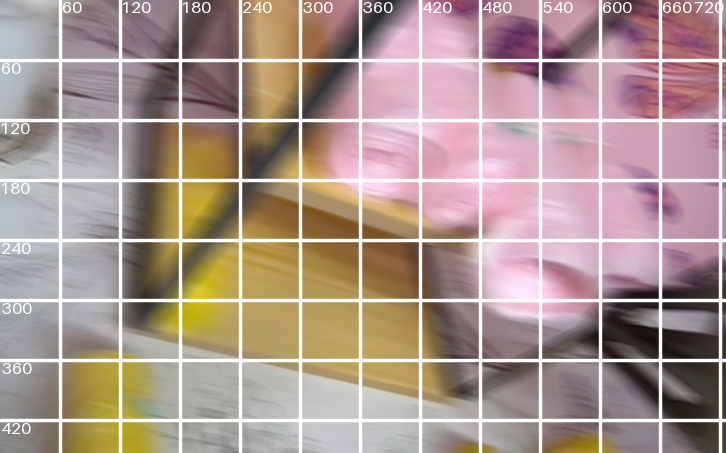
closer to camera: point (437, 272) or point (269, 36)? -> point (269, 36)
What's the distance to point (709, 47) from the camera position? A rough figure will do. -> approximately 750 mm
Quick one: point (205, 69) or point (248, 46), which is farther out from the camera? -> point (205, 69)
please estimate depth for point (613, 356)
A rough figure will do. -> approximately 398 mm
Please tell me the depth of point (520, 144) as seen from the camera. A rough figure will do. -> approximately 346 mm
